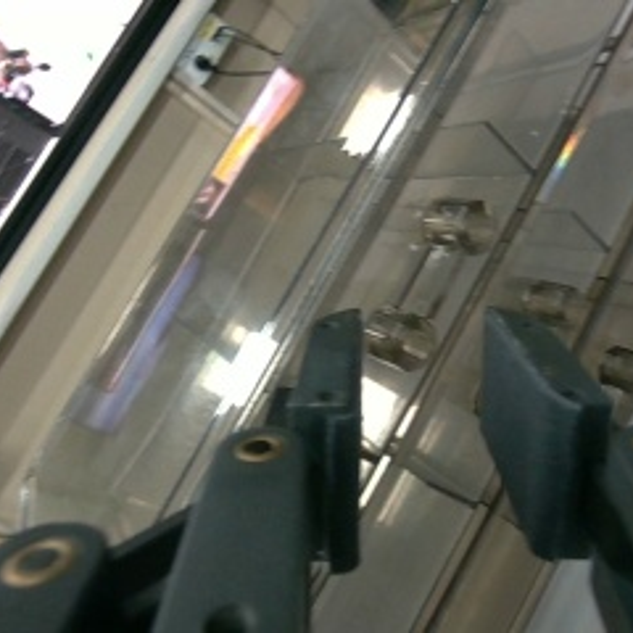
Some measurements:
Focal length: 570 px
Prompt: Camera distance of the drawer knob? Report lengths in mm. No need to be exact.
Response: About 96 mm

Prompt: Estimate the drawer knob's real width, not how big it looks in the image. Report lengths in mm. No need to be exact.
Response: About 11 mm

